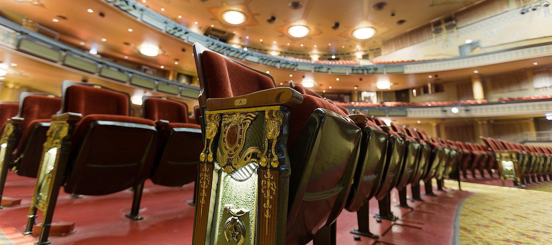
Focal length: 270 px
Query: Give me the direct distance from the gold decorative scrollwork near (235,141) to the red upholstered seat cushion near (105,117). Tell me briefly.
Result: Somewhere around 93.8 cm.
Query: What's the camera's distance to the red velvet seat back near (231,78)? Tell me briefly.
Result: 128.1 cm from the camera.
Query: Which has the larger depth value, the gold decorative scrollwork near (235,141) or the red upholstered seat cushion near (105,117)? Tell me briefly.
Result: The red upholstered seat cushion is the more distant one.
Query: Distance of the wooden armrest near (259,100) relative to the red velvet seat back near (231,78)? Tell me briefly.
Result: The distance is about 41.0 cm.
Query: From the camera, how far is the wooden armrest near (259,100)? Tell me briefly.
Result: The depth is 92.5 cm.
